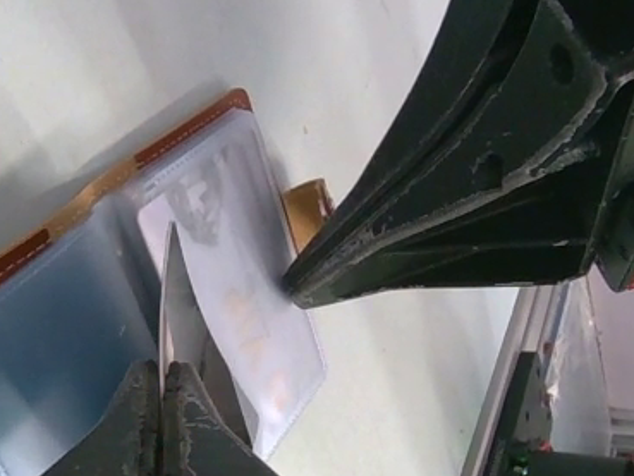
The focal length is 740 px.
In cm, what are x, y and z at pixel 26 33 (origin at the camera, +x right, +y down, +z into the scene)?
(-6.6, -4.7, 16.2)

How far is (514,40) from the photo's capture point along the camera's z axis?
16.6 cm

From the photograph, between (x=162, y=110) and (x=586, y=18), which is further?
(x=162, y=110)

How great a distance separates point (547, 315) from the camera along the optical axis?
577mm

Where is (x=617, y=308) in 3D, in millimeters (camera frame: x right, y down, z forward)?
(266, 66, 732)

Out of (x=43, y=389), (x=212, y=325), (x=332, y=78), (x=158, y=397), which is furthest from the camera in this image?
(x=332, y=78)

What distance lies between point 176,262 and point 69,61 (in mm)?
55

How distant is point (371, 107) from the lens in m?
0.33

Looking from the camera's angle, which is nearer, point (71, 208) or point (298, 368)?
point (71, 208)

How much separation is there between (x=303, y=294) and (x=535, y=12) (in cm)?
9.7

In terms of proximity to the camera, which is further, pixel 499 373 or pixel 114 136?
pixel 499 373

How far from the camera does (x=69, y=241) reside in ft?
0.51

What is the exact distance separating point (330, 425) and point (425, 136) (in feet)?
0.44

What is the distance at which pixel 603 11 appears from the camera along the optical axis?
0.448 ft

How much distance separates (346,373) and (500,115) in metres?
0.15

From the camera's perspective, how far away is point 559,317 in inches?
23.50

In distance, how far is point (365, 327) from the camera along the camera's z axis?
312mm

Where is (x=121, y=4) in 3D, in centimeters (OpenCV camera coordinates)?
(-5.2, -6.2, 19.2)

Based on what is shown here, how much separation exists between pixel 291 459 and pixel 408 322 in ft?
0.39

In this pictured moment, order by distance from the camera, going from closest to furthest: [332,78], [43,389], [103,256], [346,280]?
[43,389], [103,256], [346,280], [332,78]

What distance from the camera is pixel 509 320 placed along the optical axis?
0.51 m

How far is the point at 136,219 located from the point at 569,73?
95mm

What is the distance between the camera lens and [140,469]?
0.281 feet
